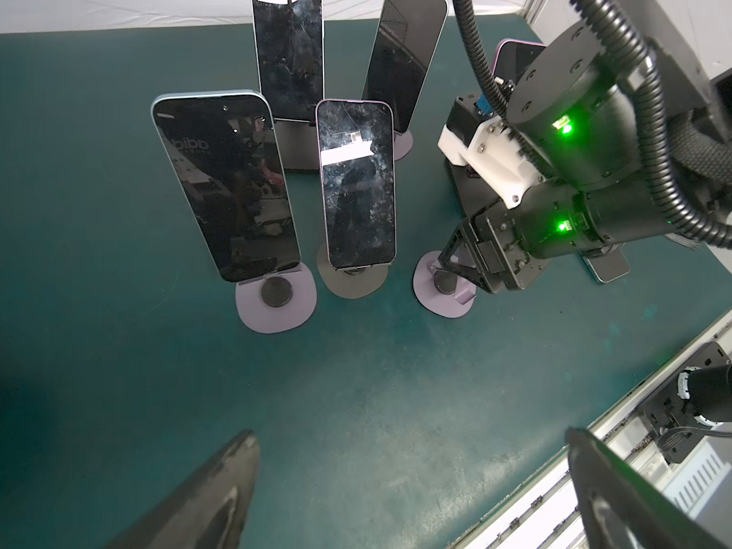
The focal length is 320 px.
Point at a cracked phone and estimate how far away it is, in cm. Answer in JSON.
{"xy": [353, 124], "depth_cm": 28.9}
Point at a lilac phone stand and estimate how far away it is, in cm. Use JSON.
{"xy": [278, 298], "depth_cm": 35.0}
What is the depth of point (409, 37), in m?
0.37
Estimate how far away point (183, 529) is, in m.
0.06
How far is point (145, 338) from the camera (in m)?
0.31
